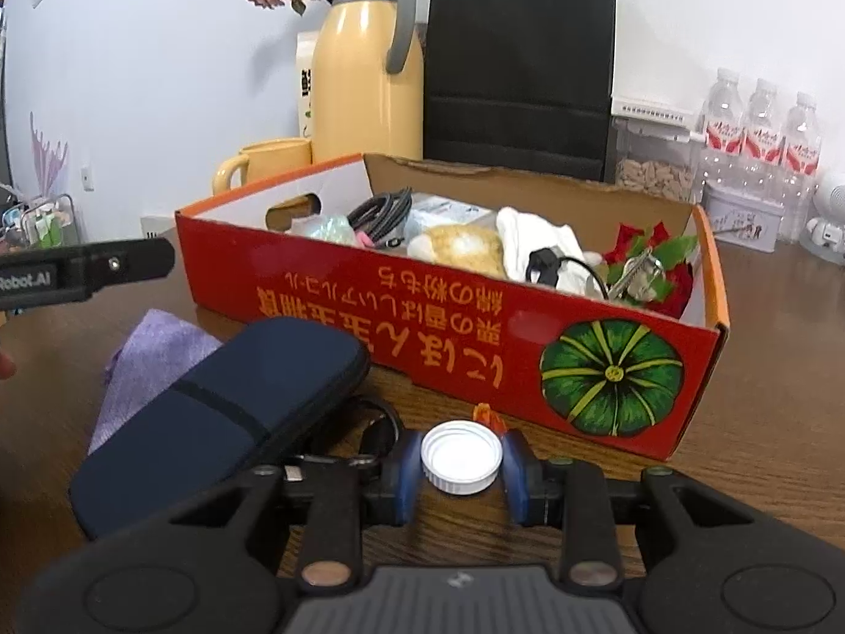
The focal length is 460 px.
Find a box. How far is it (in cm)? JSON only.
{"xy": [618, 376], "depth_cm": 17.6}
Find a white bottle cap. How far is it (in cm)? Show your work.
Location: (461, 453)
Edge pixels: (461, 420), (461, 495)
Apparent size = 495 - 420 = 75 px
Actual size ≈ 2.2 cm
Distance from the camera = focal length * actual size / apparent size = 460 * 2.2 / 75 = 13.5 cm
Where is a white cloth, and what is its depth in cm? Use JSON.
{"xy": [522, 233], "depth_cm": 24.3}
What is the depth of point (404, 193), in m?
0.348
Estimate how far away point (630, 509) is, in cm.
8.7
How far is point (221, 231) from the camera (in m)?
0.236
